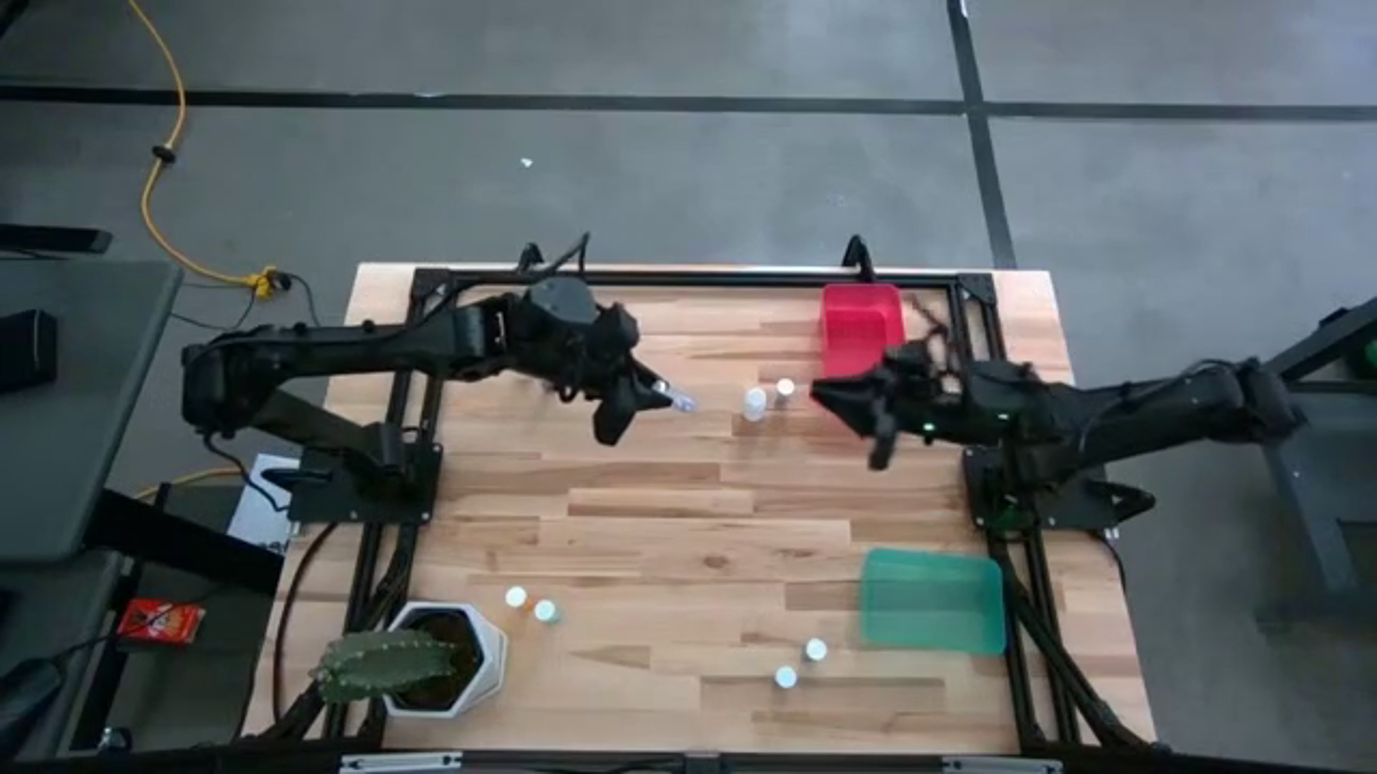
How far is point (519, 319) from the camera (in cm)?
71.6
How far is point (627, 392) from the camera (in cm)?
76.3
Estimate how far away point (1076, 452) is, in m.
0.875
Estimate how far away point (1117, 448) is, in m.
0.841
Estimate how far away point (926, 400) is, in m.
0.745
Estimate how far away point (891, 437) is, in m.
0.703
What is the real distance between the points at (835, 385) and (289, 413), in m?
0.622
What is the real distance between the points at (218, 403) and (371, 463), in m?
0.237
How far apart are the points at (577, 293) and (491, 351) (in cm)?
10.9
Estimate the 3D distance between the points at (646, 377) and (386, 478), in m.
0.379
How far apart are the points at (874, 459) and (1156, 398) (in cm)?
30.5
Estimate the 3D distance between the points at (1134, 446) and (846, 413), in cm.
36.4
